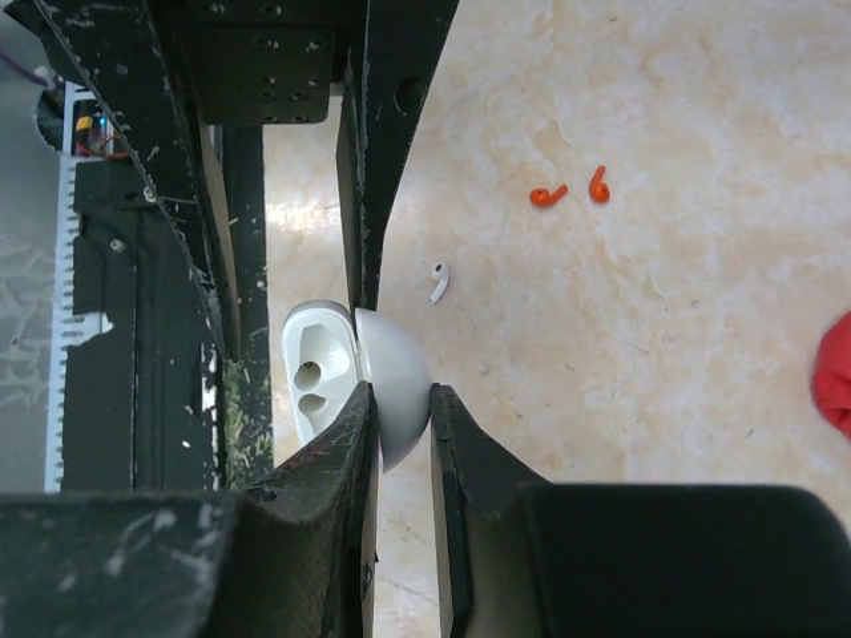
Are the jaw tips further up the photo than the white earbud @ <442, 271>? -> no
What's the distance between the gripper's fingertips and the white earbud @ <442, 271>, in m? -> around 0.268m
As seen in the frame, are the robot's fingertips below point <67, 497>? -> no
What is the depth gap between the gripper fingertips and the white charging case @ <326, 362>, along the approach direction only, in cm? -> around 0.6cm
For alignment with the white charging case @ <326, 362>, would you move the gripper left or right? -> left
